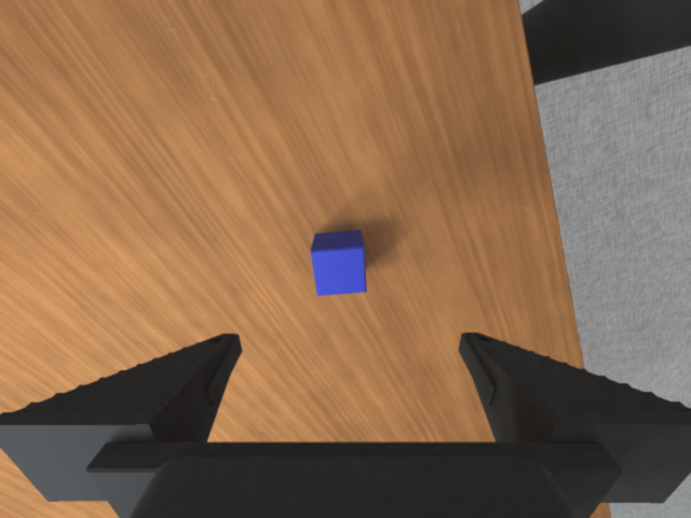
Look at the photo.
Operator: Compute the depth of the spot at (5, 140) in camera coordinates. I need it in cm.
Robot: 18.1 centimetres
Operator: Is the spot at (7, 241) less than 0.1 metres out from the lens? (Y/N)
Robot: N
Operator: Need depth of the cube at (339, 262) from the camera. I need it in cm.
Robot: 18.3 centimetres
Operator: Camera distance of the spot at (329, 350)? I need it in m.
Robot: 0.263 metres
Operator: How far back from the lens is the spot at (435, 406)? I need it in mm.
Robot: 300 millimetres
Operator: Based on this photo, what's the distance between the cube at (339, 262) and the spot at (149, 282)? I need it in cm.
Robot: 17.0 centimetres
